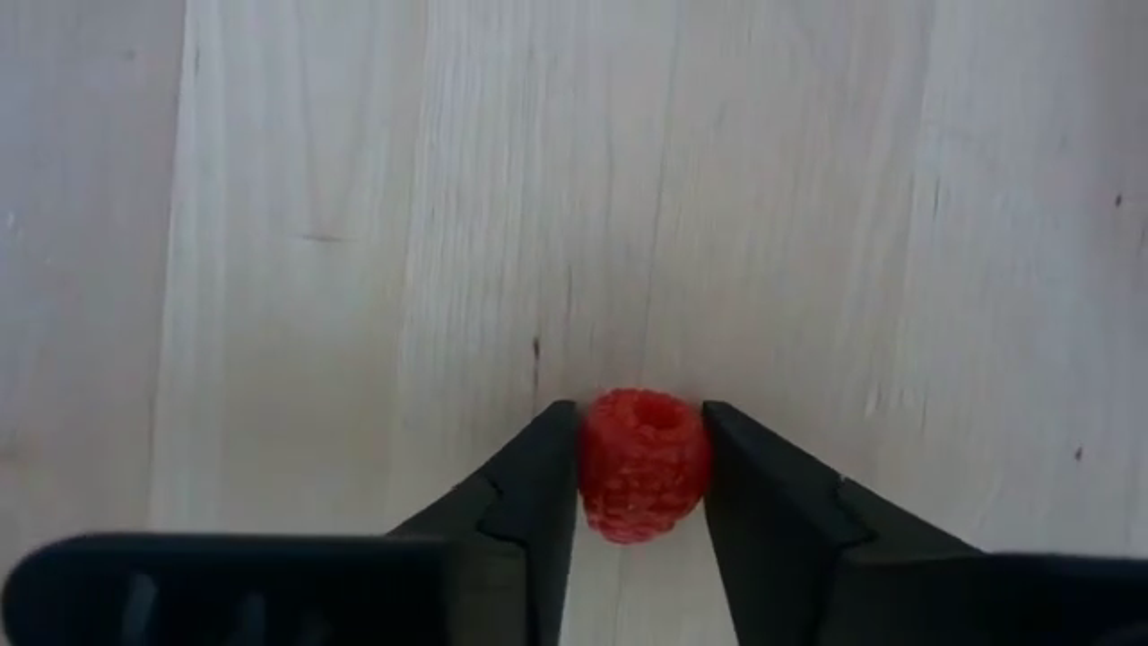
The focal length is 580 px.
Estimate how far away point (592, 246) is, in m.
0.12
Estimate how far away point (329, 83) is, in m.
0.12
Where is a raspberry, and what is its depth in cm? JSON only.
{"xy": [643, 442], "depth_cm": 9.7}
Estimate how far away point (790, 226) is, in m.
0.12
